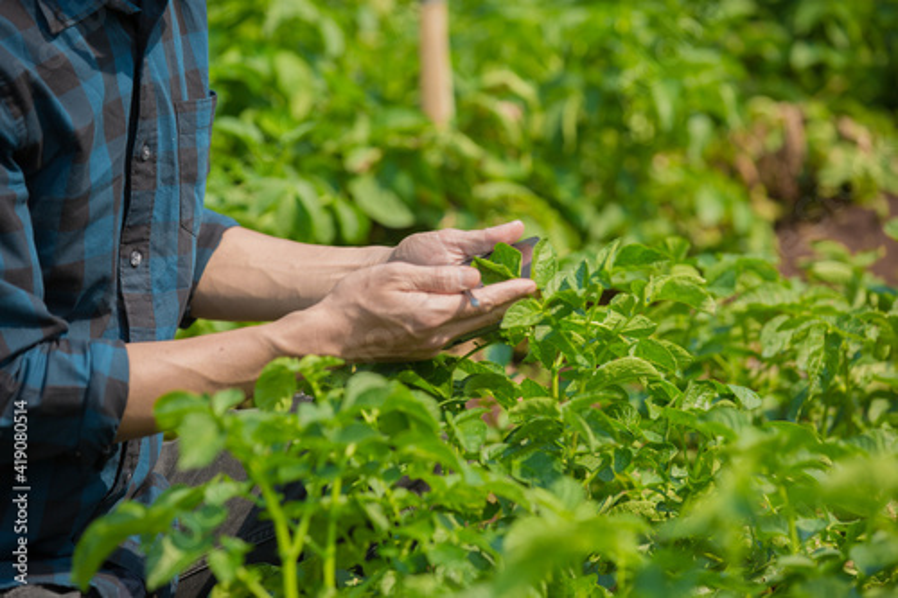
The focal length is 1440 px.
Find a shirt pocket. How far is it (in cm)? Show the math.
Position in the image: (194, 157)
Edges: (191, 232), (198, 99)
Span in the image = √((198 - 191)² + (232 - 99)²) = 133 px
Real span ≈ 12.5 cm
Distance from the camera = focal length × real span / span in the image = 1440 × 12.5 / 133 = 135.3 cm
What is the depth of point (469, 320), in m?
1.246
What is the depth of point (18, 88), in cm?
115.1
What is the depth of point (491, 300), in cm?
123.5
